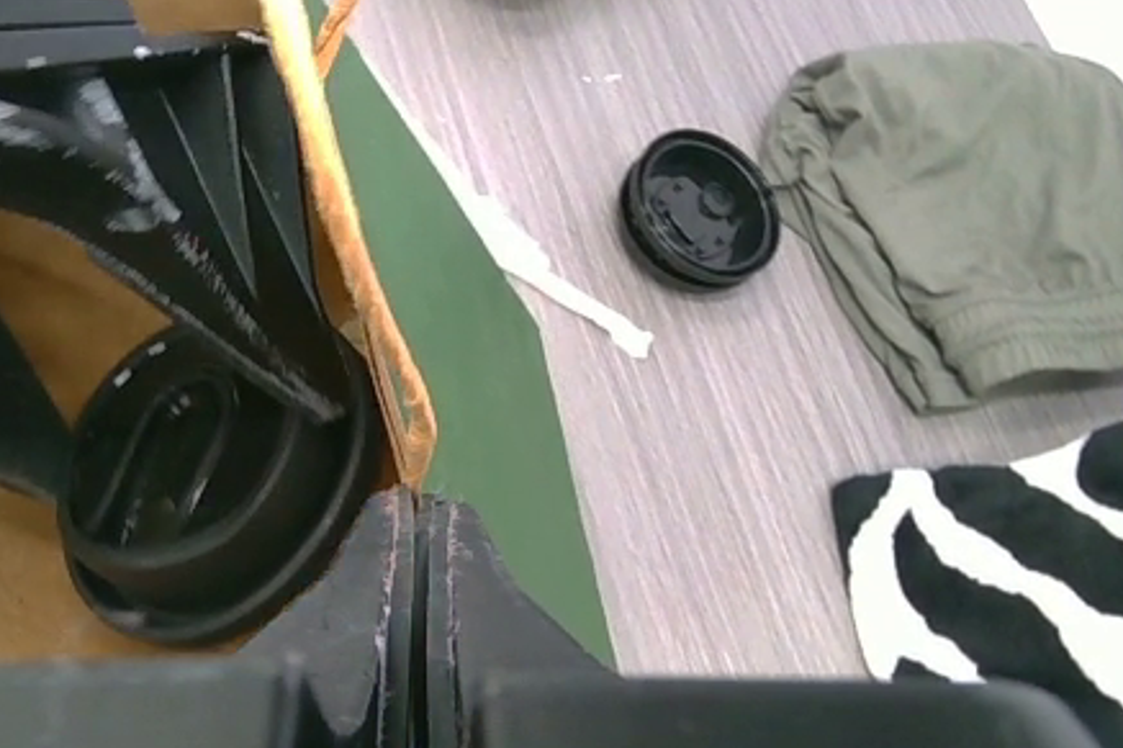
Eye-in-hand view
Looking at the picture, what's the actual width of the black lid at (702, 219) (m)?
0.088m.
I'd like the distance from the camera to the black lid at (702, 219). Measure in m.
0.556m.
